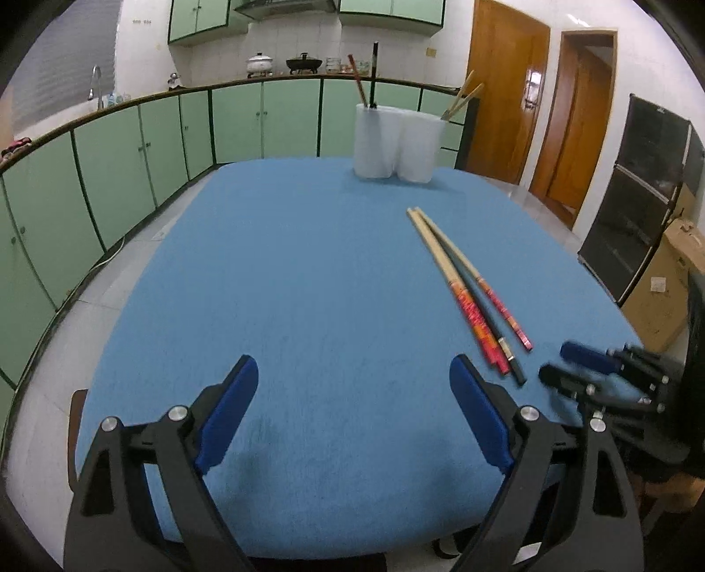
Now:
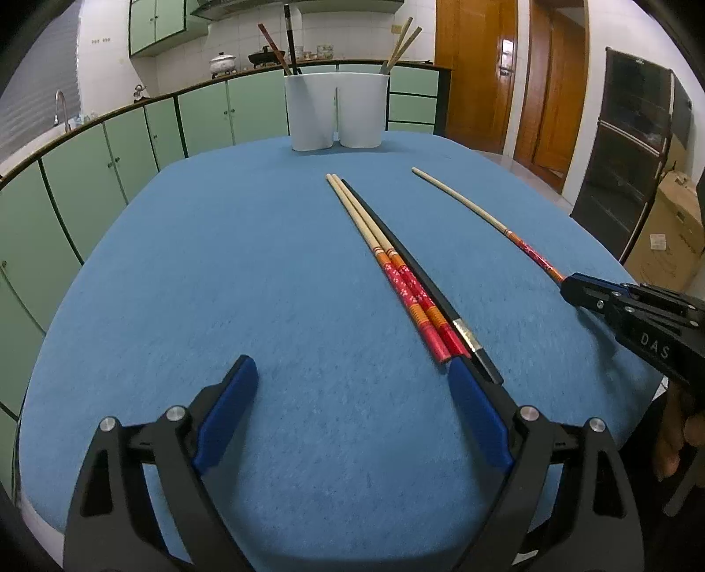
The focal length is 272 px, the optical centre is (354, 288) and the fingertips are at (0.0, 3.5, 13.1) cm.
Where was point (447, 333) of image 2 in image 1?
[494, 346]
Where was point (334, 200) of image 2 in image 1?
[411, 233]
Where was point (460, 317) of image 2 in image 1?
[508, 336]
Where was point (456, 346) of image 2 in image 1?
[498, 356]
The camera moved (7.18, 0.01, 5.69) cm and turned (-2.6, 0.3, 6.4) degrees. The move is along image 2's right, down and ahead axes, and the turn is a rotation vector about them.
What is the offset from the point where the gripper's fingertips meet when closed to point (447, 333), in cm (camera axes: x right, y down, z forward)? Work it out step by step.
Match in image 1: (494, 346)
Lens distortion: too large to triangulate
Depth ≈ 12.4 cm
Right of the camera ≈ 4.5 cm
Down from the camera ≈ 2.2 cm
From the fingertips = (right, down, depth) - fingertips = (4.5, 2.2, 12.4) - (0.0, 3.5, 13.1) = (4.5, -1.3, -0.7) cm
Would closing now pinch that exact spot? maybe
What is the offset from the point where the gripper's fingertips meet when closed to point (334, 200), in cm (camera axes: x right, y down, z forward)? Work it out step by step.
Match in image 1: (411, 233)
Lens distortion: small
Without the rotation = (411, 233) rotated by (2.6, -0.3, -6.4) degrees = (403, 214)
Disparity in x = 403 - 334 = 69 px
Pixels from centre = 403 - 354 = 49 px
Depth = (focal length * move right - pixels from centre * move ahead) / disparity = (272 * 7.18 - 49 * 5.69) / 69 = (1952.96 - 278.81) / 69 = 1674.15 / 69 = 24.3 cm
Right of the camera ≈ -1.8 cm
Down from the camera ≈ -8.2 cm
From the fingertips = (right, down, depth) - fingertips = (-1.8, -8.2, 24.3) - (0.0, 3.5, 13.1) = (-1.8, -11.7, 11.2) cm
Would closing now pinch that exact spot? no
